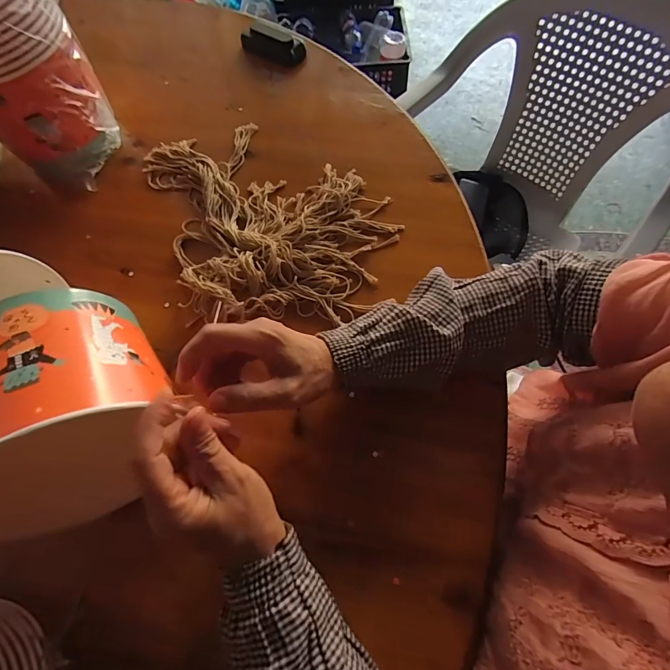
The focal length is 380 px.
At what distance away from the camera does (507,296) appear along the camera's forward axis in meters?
0.33

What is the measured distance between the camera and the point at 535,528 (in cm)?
29.3

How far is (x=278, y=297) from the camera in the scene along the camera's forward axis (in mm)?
410

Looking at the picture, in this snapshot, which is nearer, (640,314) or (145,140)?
(640,314)

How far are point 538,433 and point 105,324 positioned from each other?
38.8cm

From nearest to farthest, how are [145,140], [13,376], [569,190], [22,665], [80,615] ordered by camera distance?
1. [13,376]
2. [22,665]
3. [80,615]
4. [145,140]
5. [569,190]

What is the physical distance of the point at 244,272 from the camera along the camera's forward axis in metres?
0.41

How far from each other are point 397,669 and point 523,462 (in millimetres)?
200

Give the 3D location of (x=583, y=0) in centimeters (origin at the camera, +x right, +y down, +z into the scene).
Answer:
(45.0, -60.7, 66.3)

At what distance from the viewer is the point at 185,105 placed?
55.9cm

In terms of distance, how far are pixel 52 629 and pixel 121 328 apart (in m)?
0.25

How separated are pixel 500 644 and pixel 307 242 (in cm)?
39.8

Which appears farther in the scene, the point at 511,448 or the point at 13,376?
the point at 511,448

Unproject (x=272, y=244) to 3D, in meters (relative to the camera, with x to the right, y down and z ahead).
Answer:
(-0.069, -0.101, 0.424)

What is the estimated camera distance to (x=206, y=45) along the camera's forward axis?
61.0cm

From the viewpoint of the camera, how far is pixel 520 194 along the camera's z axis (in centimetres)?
88.7

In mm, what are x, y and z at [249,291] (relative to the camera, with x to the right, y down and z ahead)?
(-92, -47, 413)

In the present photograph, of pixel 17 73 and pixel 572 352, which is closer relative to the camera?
pixel 572 352

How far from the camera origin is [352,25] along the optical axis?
134.2 cm

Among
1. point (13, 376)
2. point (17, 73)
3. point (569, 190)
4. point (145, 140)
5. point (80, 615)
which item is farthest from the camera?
point (569, 190)

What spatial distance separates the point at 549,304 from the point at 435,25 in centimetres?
213.1

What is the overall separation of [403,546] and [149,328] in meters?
0.34

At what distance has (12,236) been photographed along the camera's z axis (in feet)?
1.57
